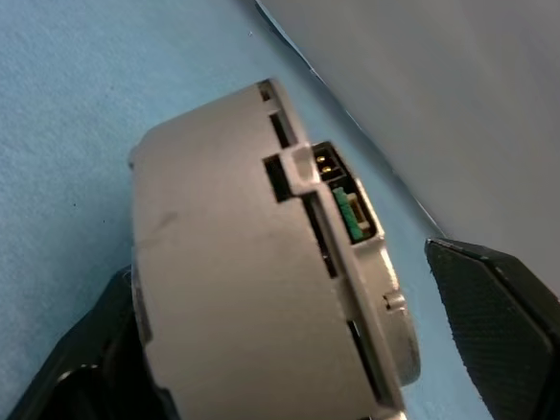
From where the camera stands, is point (494,73) or point (192,269) closer?
A. point (192,269)
B. point (494,73)

A.

how far away is point (200,319) from the camera in this shot
A. 25 cm
B. 10 cm
C. 16 cm
D. 6 cm

D.

What is the depth value of point (313,278)?
A. 4 cm
B. 6 cm
C. 9 cm
D. 3 cm

B.

Of the two, point (151,352) and point (543,50), which one is farther back?
A. point (543,50)
B. point (151,352)

A.

Tell me the distance from the viewpoint to point (215,252).
A. 40 cm
B. 12 cm
C. 6 cm
D. 22 cm

C.

